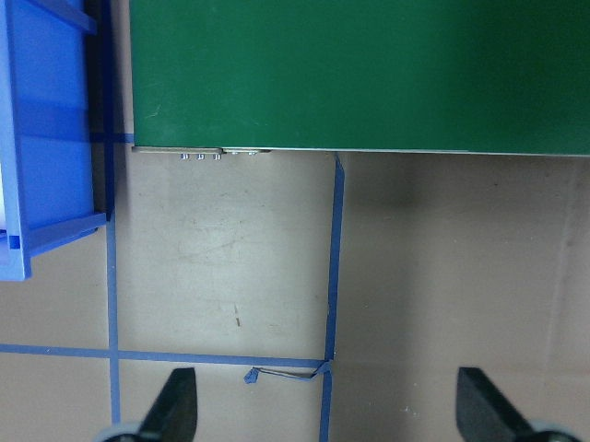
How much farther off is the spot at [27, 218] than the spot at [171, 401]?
20.1 centimeters
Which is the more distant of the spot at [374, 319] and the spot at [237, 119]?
the spot at [374, 319]
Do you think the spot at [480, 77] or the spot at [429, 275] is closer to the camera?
the spot at [480, 77]
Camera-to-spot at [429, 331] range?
46.6 centimeters
